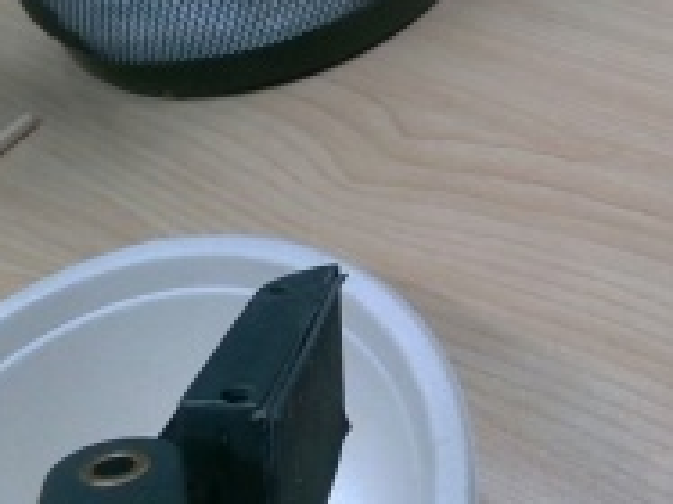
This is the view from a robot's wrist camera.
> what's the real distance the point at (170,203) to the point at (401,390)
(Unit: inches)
5.6
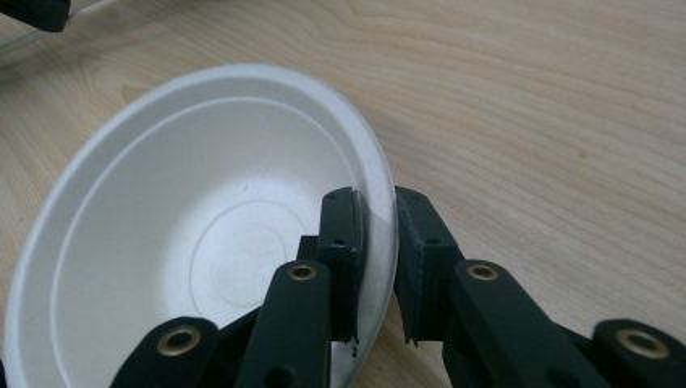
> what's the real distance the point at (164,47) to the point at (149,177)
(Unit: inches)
5.1
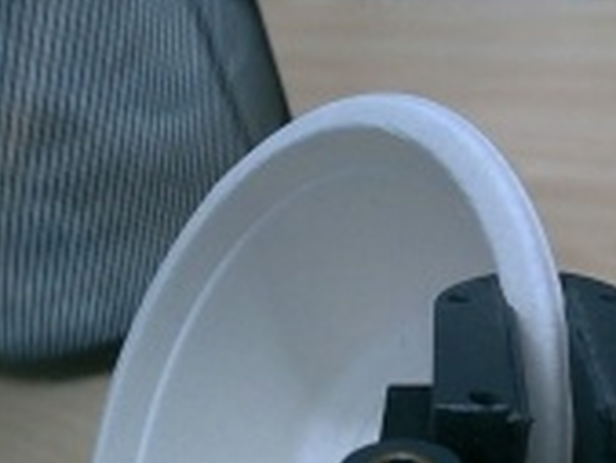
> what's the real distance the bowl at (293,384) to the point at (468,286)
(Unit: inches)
4.0
